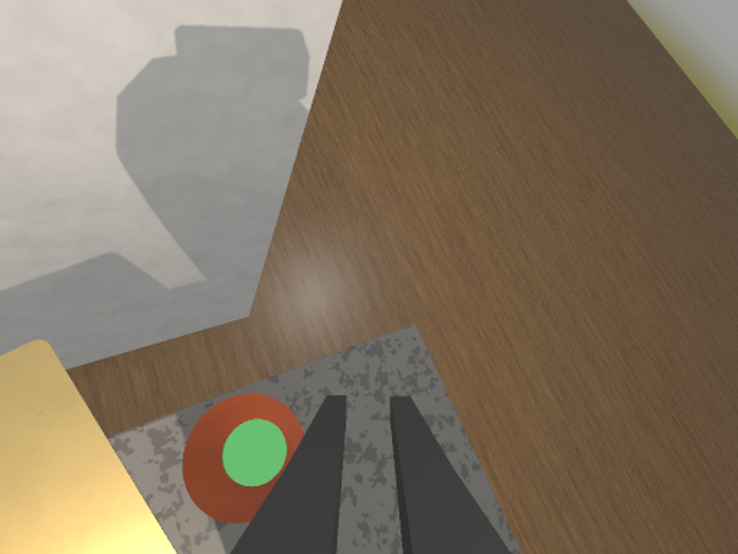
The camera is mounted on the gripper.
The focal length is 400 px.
What is the depth value of the bottle at (241, 455) (cm)? No need to be exact. 19
Determine whether the spot at (632, 263) is positioned farther from the camera than the spot at (88, 371). (yes/no) Yes.
How far away from the viewer does the spot at (48, 256) sit (cm)? No need to be exact. 59
Which is the far one, the spot at (353, 241) or the spot at (701, 342)? spot at (701, 342)
